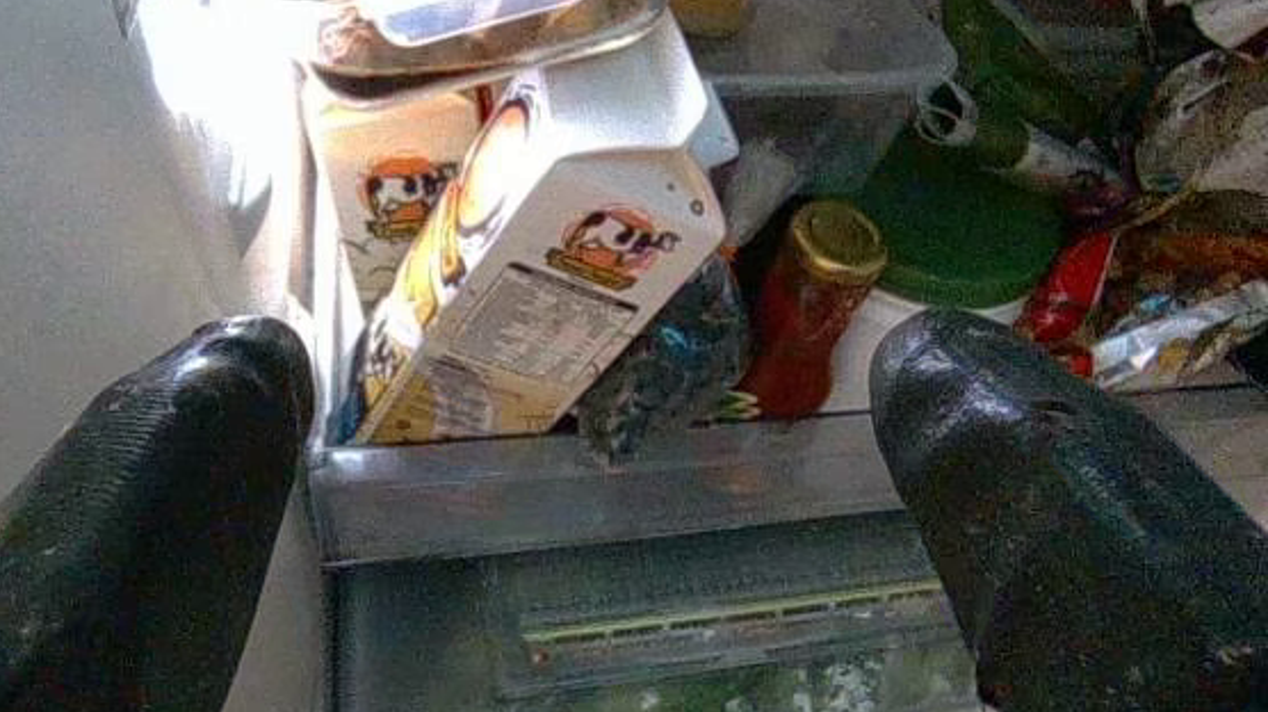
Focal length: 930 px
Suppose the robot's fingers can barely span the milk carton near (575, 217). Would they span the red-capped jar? yes
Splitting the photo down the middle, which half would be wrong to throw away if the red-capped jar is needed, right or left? right
